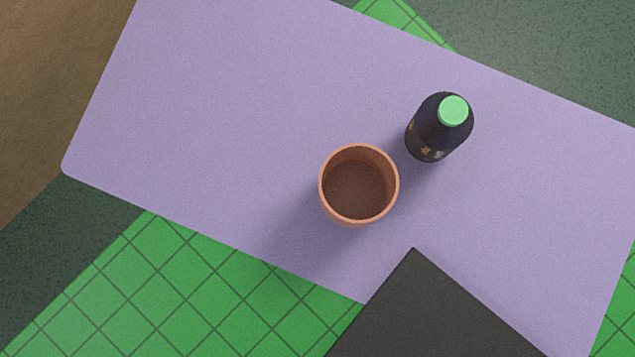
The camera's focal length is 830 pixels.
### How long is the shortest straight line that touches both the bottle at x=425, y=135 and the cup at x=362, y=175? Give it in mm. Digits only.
42

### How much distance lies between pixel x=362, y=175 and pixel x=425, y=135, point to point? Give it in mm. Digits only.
146

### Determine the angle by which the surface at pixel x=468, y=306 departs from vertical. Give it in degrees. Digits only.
90

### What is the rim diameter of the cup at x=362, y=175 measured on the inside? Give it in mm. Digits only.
81

